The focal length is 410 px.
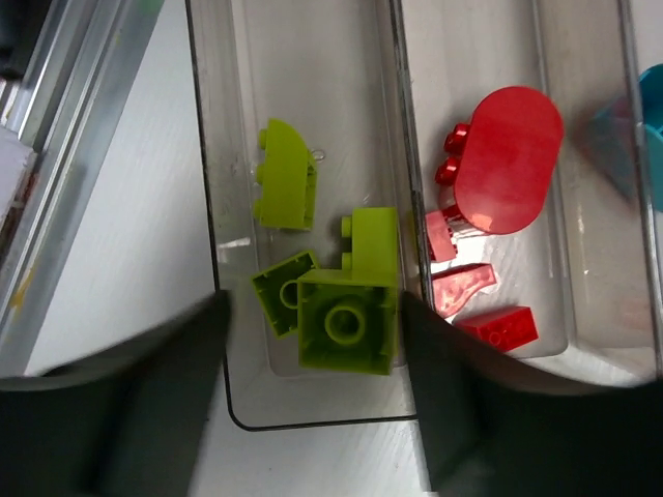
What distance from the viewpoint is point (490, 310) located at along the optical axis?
0.665ft

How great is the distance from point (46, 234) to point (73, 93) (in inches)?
3.11

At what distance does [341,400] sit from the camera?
210mm

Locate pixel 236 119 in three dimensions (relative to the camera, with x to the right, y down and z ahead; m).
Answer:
(-0.049, -0.069, 0.208)

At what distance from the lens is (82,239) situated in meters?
0.22

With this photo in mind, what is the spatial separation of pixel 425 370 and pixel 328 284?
0.06 metres

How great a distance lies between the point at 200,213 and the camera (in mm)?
215

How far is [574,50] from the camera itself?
0.18 m

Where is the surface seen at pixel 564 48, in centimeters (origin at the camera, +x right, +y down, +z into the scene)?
(11.0, -9.8, 18.9)

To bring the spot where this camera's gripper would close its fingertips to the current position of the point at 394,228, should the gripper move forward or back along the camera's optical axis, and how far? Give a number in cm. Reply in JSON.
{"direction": "forward", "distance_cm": 2.6}

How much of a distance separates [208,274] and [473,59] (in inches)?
6.89

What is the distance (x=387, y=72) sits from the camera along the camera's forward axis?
20.3 centimetres

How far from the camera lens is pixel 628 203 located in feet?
0.49

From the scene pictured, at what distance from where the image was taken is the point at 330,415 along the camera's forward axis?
210mm

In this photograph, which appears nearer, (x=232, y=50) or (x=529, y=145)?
(x=529, y=145)

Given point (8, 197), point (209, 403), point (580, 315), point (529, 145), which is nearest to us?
point (209, 403)

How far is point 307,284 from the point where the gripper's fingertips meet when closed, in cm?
0.7

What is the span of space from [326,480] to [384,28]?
235 millimetres

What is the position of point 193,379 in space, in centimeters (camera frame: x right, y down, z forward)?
(-3.7, 3.4, 10.9)

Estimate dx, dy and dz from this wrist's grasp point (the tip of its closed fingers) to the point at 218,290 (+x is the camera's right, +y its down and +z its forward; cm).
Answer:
(-3.7, -0.3, 0.5)

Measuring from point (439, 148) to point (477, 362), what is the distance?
0.14 meters

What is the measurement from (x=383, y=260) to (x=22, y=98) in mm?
217

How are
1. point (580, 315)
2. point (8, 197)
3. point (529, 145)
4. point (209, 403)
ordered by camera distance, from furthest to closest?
point (8, 197) → point (580, 315) → point (529, 145) → point (209, 403)

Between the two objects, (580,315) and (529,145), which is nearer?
(529,145)

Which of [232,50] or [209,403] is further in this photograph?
[232,50]

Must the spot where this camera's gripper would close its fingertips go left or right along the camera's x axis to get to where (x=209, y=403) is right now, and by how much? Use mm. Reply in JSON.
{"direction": "left", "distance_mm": 31}

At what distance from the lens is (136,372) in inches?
3.07
